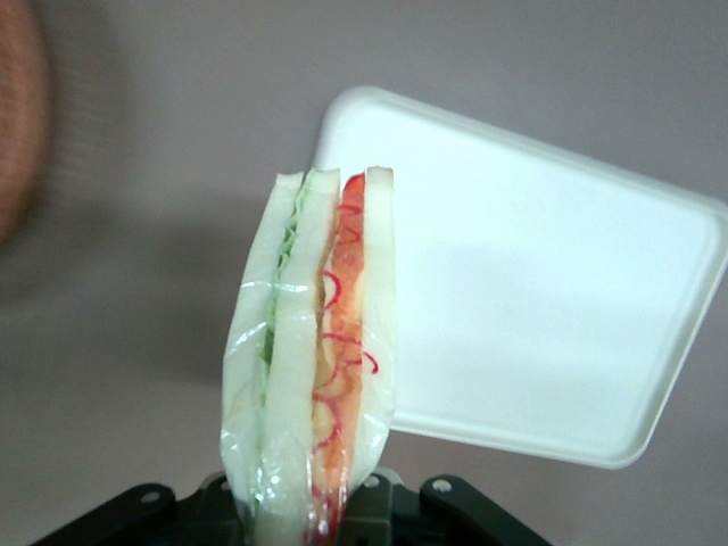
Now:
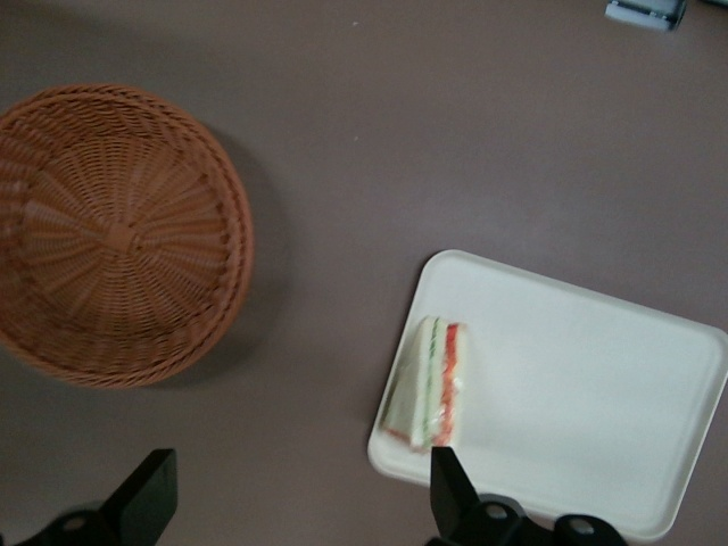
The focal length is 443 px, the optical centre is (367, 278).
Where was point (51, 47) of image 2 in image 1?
out of view
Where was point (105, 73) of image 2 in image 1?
out of view
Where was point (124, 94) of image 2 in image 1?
out of view
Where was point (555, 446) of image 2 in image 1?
[513, 362]
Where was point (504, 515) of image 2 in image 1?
on the gripper
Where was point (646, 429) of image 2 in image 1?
[624, 335]
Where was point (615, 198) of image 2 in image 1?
[603, 19]
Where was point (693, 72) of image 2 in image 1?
out of view
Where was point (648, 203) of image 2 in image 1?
[647, 27]
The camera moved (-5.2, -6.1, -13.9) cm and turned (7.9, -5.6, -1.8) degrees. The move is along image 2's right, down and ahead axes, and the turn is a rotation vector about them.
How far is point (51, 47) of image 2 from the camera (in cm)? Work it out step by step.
Match in image 1: out of view, so can't triangulate
Depth ≈ 46.2 cm
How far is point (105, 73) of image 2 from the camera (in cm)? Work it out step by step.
Match in image 1: out of view, so can't triangulate
Depth ≈ 46.5 cm
